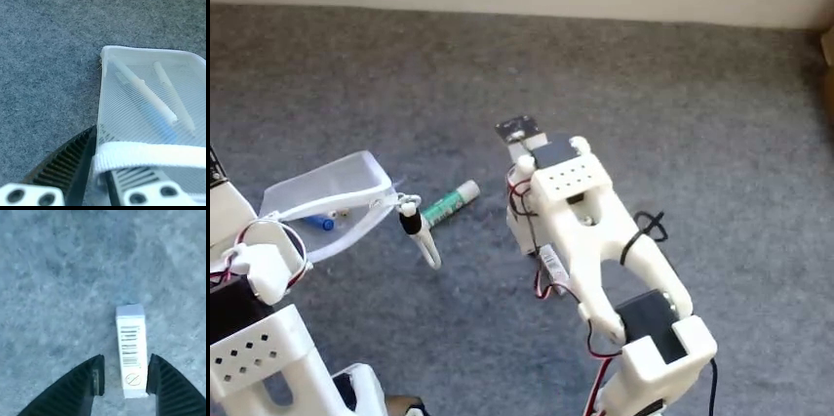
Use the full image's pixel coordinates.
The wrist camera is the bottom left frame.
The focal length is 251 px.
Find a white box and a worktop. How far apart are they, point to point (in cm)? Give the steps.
White box: at (130, 340), depth ≈ 13.7 cm
Worktop: at (23, 265), depth ≈ 13.6 cm
Difference across the image ≈ 7.1 cm
Depth difference = 13.7 - 13.6 = 0.1 cm
Straight-line distance = √(difference across the image² + depth difference²) = √(7.1² + 0.1²) = 7.1 cm
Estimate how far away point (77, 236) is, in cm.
13.0
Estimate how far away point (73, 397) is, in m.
0.098
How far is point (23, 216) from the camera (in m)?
0.126
